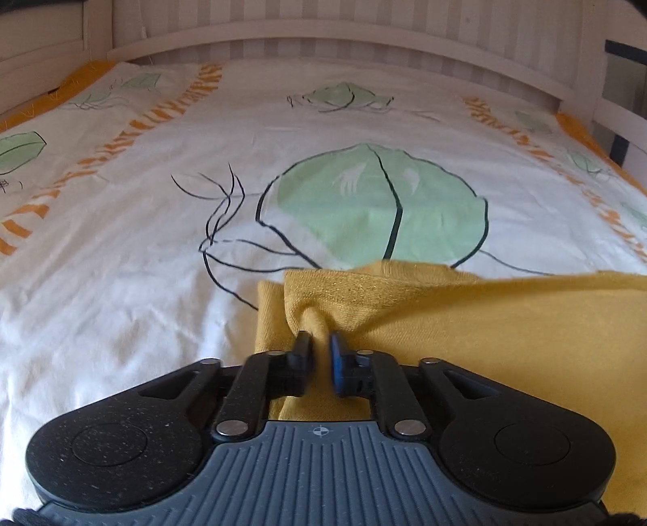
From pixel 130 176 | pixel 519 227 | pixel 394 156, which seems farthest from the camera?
pixel 394 156

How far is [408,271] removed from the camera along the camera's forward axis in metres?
0.200

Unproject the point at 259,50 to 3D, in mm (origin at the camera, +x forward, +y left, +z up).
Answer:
(812, 207, 749)

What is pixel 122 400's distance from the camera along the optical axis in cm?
6.2

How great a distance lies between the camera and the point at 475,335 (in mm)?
147

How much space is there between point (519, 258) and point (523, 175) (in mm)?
250

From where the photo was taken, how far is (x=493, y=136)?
519 millimetres

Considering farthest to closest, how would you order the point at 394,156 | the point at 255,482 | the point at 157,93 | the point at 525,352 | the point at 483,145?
the point at 157,93 → the point at 483,145 → the point at 394,156 → the point at 525,352 → the point at 255,482

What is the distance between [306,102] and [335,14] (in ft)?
1.631

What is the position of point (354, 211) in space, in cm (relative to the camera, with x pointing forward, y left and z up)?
(26.2, -3.0, 5.3)

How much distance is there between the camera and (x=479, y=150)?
43.2 cm

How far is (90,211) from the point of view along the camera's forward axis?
9.54 inches

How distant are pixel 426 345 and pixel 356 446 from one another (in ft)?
0.328

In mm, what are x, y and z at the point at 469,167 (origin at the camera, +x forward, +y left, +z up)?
(371, -211, 146)

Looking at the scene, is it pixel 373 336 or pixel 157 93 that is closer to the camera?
pixel 373 336

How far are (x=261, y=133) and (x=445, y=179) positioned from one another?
28.3 centimetres

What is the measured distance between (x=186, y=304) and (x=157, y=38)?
1.110 metres

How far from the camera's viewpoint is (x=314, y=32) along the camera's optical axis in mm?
753

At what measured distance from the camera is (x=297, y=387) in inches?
4.04

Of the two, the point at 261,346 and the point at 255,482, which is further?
the point at 261,346

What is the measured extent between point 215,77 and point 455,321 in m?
0.930

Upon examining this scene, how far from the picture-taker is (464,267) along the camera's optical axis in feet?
0.705
